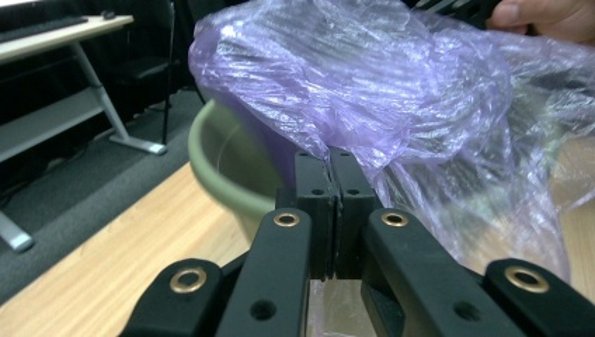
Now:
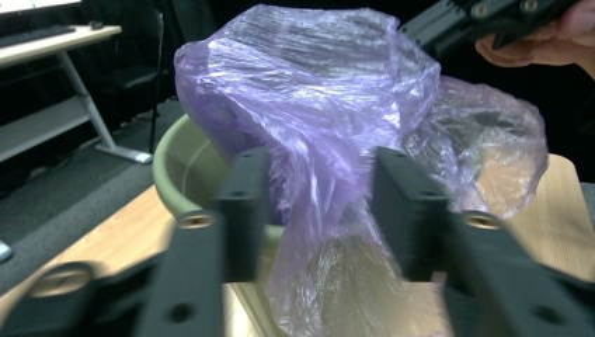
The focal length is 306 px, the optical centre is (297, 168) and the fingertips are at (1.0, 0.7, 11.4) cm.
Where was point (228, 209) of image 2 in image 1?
[307, 207]
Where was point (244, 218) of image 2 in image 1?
[326, 214]
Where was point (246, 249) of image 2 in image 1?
[325, 245]
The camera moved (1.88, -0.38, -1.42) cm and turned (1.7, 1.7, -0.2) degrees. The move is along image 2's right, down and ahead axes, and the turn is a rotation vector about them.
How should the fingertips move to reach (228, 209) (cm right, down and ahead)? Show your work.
Same point in image 1: (307, 207)
Lens distortion: small
With the camera's turn undone = (307, 207) rotated by (-1.7, -1.7, 0.2) degrees = (298, 216)
Parallax in x = 298 − 228 = 70 px
Pixels from centre = 298 − 297 = 1 px
Depth = (focal length × move right − pixels from centre × move ahead) / parallax = (306 × 1.88 − 1 × (-1.42)) / 70 = (575.28 − (-1.42)) / 70 = 576.7 / 70 = 8.2 cm
Right of the camera = (x − centre x) × depth / focal length = (228 − 297) × 8.2 / 306 = -1.8 cm
Down from the camera = (y − centre y) × depth / focal length = (209 − 168) × 8.2 / 306 = 1.1 cm
From the fingertips = (right, down, depth) − fingertips = (-1.8, 1.1, 8.2) − (1.0, 0.7, 11.4) = (-2.8, 0.4, -3.2) cm
Between the fingers? maybe
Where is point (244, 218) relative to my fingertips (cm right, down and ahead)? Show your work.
Same point in image 1: (326, 214)
Lens distortion: small
With the camera's turn undone = (326, 214) rotated by (-1.7, -1.7, 0.2) degrees = (317, 223)
Parallax in x = 317 − 244 = 73 px
Pixels from centre = 317 − 297 = 20 px
Depth = (focal length × move right − pixels from centre × move ahead) / parallax = (306 × 1.88 − 20 × (-1.42)) / 73 = (575.28 − (-28.4)) / 73 = 603.68 / 73 = 8.3 cm
Right of the camera = (x − centre x) × depth / focal length = (244 − 297) × 8.3 / 306 = -1.4 cm
Down from the camera = (y − centre y) × depth / focal length = (218 − 168) × 8.3 / 306 = 1.4 cm
From the fingertips = (right, down, depth) − fingertips = (-1.4, 1.4, 8.3) − (1.0, 0.7, 11.4) = (-2.4, 0.7, -3.1) cm
Between the fingers? maybe
